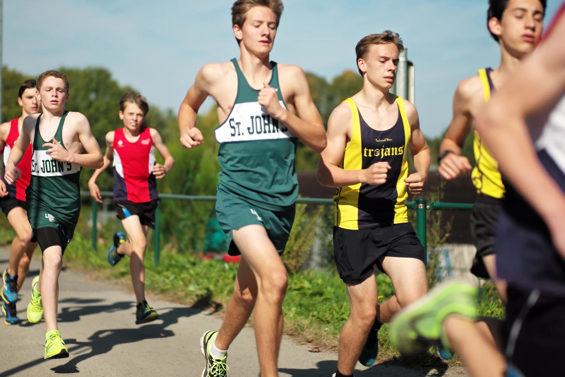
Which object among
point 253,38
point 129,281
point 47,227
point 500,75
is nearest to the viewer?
point 500,75

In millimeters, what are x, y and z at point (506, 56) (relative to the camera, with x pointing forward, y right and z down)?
(3213, 1078, -635)

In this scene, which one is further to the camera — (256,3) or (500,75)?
(256,3)

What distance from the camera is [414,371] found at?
5013 millimetres

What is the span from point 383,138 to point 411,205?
6.63 feet

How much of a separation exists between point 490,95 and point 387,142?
1.23m

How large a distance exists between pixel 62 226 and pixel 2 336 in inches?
52.9

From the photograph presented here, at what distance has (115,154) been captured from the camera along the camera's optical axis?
7777 mm

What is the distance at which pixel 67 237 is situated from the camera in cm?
570

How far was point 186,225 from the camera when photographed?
1314 centimetres

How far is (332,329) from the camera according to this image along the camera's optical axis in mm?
6084

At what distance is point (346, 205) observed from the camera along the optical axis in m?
4.34

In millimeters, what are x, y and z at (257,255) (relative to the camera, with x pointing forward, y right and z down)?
(3609, -136, 369)

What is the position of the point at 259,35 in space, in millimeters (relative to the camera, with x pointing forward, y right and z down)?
(3880, -137, -896)

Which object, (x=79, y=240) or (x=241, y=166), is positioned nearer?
(x=241, y=166)

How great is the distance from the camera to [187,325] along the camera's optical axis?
22.1ft

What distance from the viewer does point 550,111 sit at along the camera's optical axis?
6.22 ft

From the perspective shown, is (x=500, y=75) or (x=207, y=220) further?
(x=207, y=220)

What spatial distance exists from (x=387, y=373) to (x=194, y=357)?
1.62 metres

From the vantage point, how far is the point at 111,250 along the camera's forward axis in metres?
8.40

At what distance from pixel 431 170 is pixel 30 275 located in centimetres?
626

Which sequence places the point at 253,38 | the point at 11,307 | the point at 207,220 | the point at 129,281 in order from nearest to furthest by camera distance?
the point at 253,38, the point at 11,307, the point at 129,281, the point at 207,220

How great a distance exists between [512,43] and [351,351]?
2051mm
